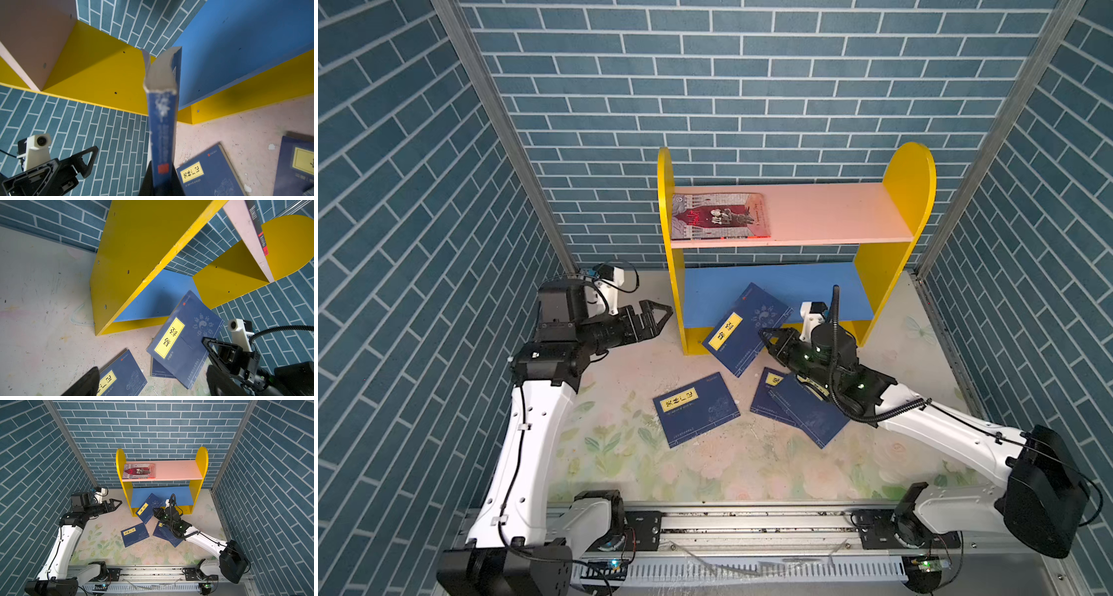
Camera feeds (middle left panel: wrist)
Compute the distance between the fingertips and the held book @ (183, 341).
[A] 0.18 m
[B] 0.09 m
A

